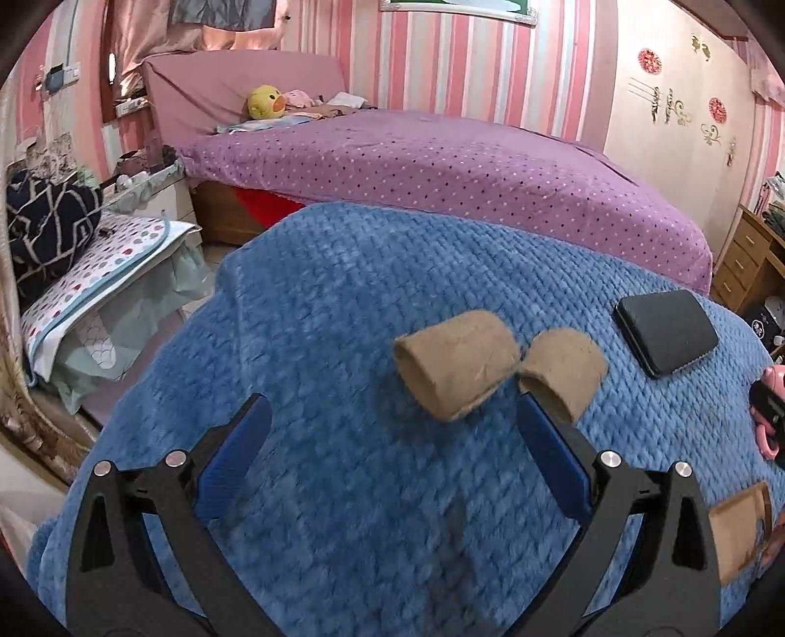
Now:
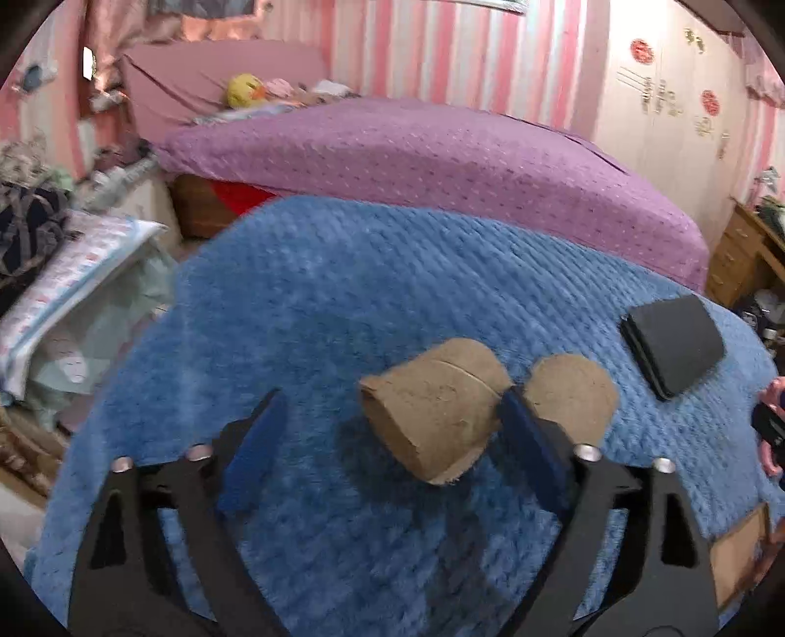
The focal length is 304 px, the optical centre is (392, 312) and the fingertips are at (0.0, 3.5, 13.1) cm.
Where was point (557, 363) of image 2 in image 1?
[553, 337]
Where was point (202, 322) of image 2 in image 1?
[255, 299]
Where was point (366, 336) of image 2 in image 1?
[396, 312]
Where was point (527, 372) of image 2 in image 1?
[528, 343]
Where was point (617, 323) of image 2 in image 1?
[609, 311]
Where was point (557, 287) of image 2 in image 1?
[556, 280]
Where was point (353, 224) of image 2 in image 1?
[381, 226]
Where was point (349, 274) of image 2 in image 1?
[380, 265]
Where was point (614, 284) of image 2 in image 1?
[608, 279]
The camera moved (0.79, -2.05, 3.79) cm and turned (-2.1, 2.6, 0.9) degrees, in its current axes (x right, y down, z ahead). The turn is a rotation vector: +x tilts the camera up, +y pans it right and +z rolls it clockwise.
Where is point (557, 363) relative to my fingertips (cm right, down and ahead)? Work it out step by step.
Match in image 1: (553, 337)
Lens distortion: too large to triangulate
Depth by eye ≈ 14.0 cm
Right of the camera ≈ 8.6 cm
Down from the camera ≈ 2.7 cm
From the fingertips = (right, down, depth) − fingertips = (8.6, 2.7, 14.0) − (0.0, 3.5, 13.1) = (8.6, -0.8, 0.9) cm
Would closing now pinch that exact spot? no
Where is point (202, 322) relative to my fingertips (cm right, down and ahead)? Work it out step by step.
Match in image 1: (255, 299)
Lens distortion: too large to triangulate
Depth by eye ≈ 15.4 cm
Right of the camera ≈ -11.2 cm
Down from the camera ≈ 0.6 cm
From the fingertips = (right, down, depth) − fingertips = (-11.2, 0.6, 15.4) − (0.0, 3.5, 13.1) = (-11.2, -2.9, 2.3) cm
Would closing now pinch that exact spot? no
